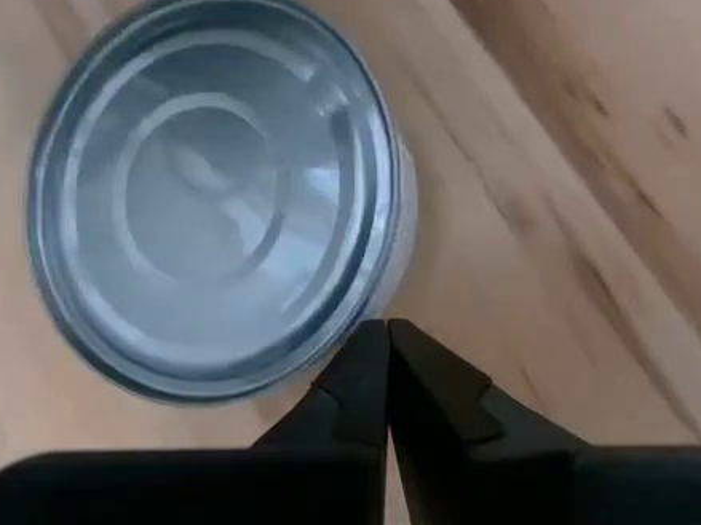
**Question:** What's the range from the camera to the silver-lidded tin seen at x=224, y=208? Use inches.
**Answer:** 4 inches

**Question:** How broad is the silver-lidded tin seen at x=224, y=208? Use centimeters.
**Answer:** 8 centimeters

